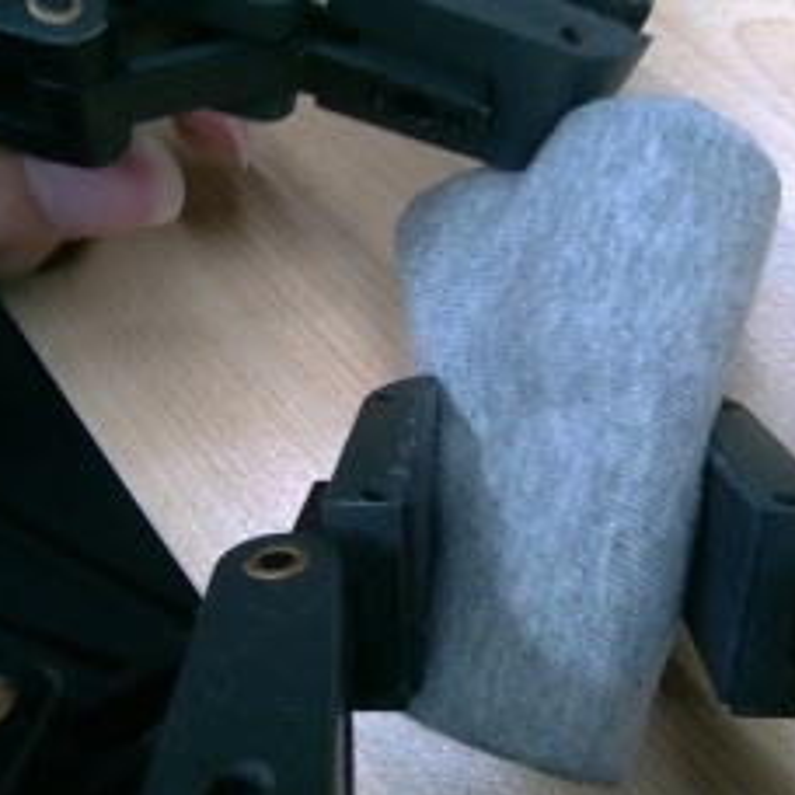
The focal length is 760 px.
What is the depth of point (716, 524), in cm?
7.4
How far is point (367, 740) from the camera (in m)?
0.113
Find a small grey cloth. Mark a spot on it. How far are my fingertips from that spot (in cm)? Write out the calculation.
Where the fingertips would meet: at (543, 462), depth ~ 11.2 cm
Small grey cloth: at (584, 259), depth ~ 8.0 cm
Ahead = object depth - fingertip depth = 8.0 - 11.2 = -3.2 cm
Right of the fingertips ~ 0.2 cm
Down from the fingertips ~ -2.3 cm
Total distance = sqrt(ahead**2 + right**2 + down**2) = sqrt((-3.2)**2 + 0.2**2 + (-2.3)**2) = 3.9 cm
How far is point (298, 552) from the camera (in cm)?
6.5
